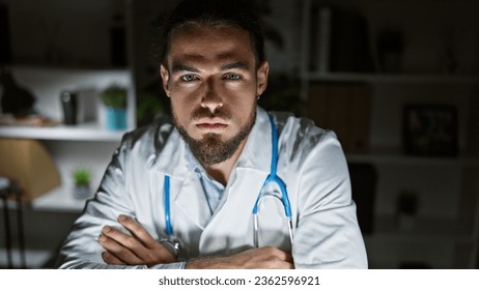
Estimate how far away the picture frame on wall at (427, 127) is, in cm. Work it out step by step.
Opposite edges: (402, 130), (458, 130)
Physical size ≈ 15.2 cm
Apparent size = 458 - 402 = 56 px
Focal length ≈ 460 px
Depth = focal length * physical size / apparent size = 460 * 15.2 / 56 = 124.9 cm
